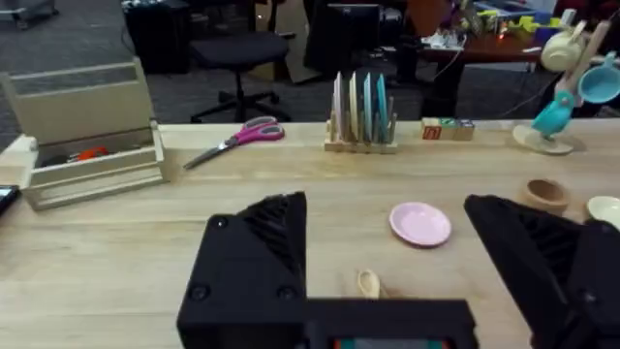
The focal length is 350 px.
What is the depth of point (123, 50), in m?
3.502
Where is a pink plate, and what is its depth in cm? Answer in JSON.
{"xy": [420, 223], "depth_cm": 47.8}
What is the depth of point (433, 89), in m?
1.564
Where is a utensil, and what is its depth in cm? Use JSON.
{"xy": [262, 129], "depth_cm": 65.7}
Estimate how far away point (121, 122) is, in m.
0.578
